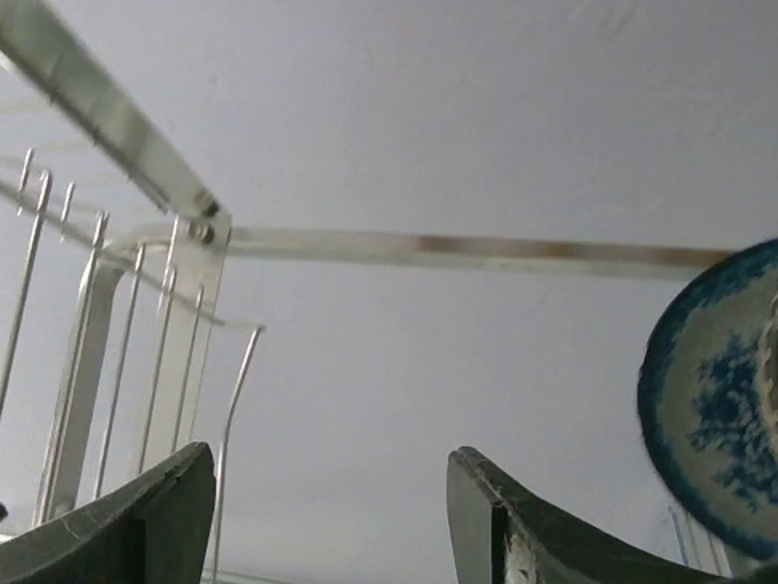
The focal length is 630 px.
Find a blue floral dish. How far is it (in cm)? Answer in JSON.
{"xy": [703, 428], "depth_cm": 25.1}
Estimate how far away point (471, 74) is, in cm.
40.8
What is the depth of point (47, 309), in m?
0.611
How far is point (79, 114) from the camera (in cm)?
21.3
